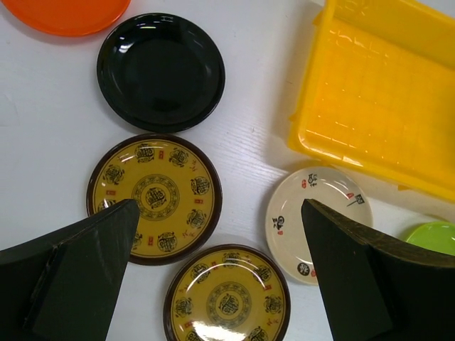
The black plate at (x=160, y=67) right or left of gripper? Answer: left
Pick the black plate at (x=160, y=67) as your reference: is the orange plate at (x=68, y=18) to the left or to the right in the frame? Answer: left
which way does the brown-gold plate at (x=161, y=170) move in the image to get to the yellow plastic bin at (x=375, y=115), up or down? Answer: up
